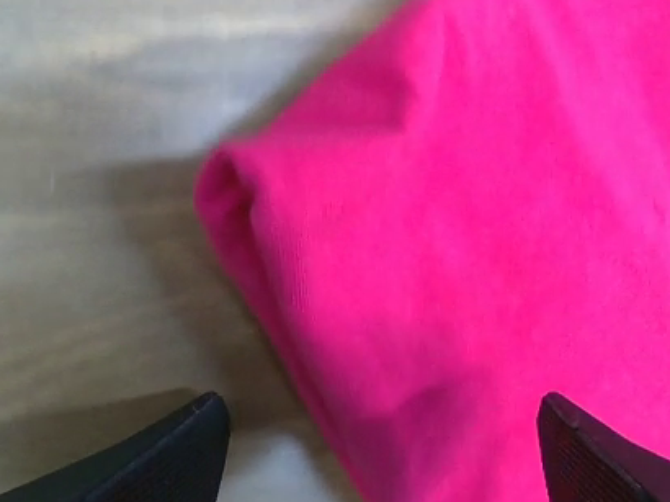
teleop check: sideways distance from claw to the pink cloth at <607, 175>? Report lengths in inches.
2.6 inches right.

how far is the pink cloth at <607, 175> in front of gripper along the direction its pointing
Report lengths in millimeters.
Around 77 millimeters.

